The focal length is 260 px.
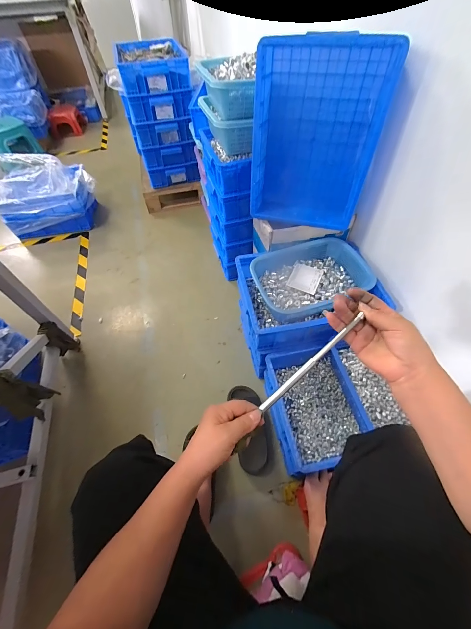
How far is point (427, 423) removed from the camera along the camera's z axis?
314 millimetres

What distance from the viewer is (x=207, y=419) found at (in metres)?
0.360

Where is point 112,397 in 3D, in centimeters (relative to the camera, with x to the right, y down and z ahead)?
(-42.6, 29.0, 91.3)

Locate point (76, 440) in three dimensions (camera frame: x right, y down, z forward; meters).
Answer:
(-0.494, 0.392, 0.815)

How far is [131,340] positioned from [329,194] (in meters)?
0.891

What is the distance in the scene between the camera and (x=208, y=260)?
1.333 meters

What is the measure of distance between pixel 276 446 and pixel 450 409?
58.6cm

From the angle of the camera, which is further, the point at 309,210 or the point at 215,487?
the point at 309,210

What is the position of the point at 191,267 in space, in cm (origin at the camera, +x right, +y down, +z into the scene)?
(-21.8, -23.1, 129.2)

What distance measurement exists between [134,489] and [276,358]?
1.580 ft

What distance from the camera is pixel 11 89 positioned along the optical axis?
5.878 feet

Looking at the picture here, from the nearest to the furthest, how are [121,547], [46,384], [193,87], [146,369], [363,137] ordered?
[121,547], [363,137], [46,384], [146,369], [193,87]

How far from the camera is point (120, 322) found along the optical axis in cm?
110.8

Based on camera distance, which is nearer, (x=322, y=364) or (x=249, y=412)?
(x=249, y=412)

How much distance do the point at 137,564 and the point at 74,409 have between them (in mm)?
742

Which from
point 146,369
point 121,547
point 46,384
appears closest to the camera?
point 121,547

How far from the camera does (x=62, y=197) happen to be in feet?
4.210

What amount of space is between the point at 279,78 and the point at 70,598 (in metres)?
1.032

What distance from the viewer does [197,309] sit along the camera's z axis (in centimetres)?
113.7

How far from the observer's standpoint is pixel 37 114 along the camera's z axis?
5.757 ft

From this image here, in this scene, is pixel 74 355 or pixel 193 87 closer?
pixel 74 355

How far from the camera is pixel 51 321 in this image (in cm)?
88.9

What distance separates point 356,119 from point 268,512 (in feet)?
3.575
